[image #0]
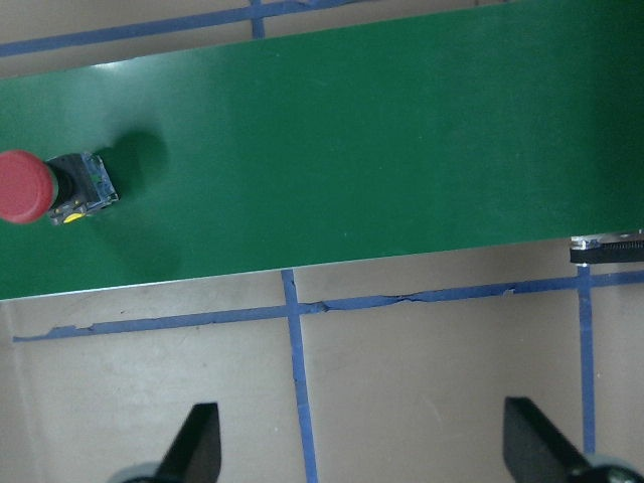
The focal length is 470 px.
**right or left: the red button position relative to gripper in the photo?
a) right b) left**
b)

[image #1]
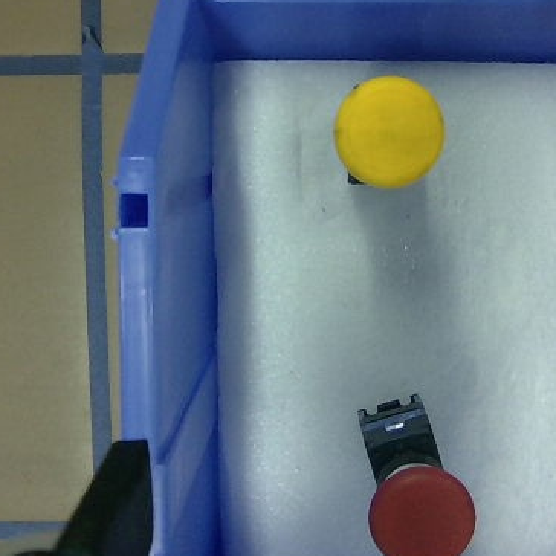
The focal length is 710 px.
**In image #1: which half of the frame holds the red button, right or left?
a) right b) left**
a)

